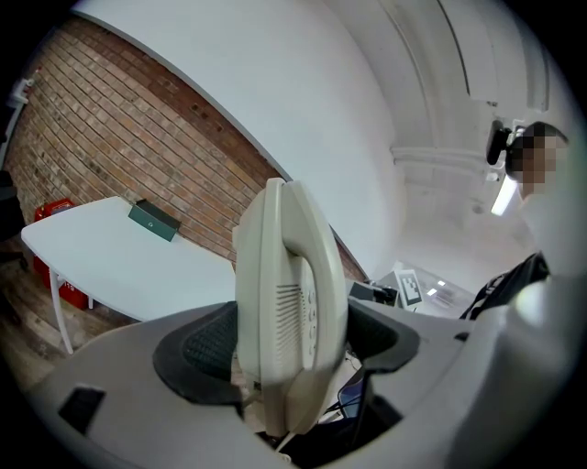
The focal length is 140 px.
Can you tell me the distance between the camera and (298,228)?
7.4cm

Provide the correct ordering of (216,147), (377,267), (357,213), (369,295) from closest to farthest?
(369,295) < (216,147) < (357,213) < (377,267)

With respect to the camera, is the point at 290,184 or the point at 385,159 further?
the point at 385,159

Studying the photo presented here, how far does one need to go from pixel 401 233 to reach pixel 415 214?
52.7 cm

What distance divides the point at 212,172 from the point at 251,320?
87.2 cm

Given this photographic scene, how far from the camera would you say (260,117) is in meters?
0.602

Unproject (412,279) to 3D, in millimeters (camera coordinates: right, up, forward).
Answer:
(201, -76, 186)

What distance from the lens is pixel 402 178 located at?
6.051 feet

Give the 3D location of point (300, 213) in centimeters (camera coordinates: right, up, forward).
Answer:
(0.4, 1.2, 7.5)

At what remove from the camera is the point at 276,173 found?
2.994ft

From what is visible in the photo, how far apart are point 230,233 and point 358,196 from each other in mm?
1192

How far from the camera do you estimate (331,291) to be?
0.062m

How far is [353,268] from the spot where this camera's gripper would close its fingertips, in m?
2.182

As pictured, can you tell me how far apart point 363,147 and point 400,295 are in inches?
56.30

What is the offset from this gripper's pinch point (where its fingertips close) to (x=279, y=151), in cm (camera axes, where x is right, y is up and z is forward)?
(-8.9, 54.1, 62.0)

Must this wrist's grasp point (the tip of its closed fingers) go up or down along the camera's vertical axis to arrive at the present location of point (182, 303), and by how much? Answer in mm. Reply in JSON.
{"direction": "down", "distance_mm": 187}

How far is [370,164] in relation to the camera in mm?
1245

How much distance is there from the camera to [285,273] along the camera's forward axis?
7.8cm

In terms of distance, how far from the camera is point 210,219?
772 millimetres

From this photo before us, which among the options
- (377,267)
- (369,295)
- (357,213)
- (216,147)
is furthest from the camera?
(377,267)

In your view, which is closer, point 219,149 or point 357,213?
point 219,149

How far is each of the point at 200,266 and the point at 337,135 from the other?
128.4 centimetres

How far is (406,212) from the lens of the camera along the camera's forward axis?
8.195 ft

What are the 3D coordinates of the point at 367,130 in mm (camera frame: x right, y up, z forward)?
(733, 1041, 1080)

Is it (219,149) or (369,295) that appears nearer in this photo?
(369,295)

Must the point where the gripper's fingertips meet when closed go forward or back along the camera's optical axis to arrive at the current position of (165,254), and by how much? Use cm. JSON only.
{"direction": "forward", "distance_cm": 37.1}

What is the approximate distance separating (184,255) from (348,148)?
137.6 centimetres
